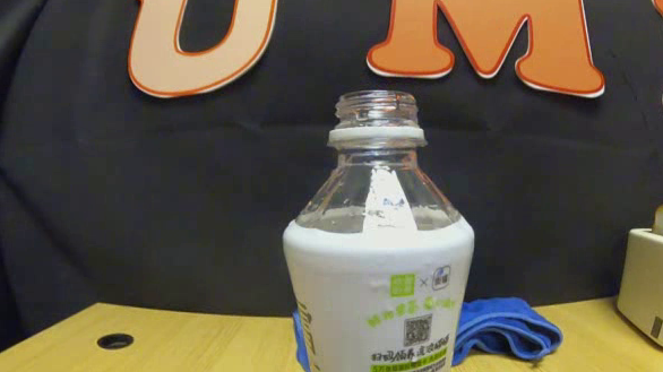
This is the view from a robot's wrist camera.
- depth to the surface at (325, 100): 17 in
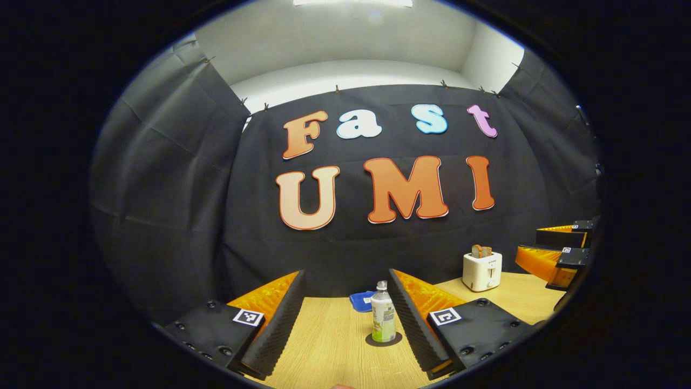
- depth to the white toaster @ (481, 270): 15 in
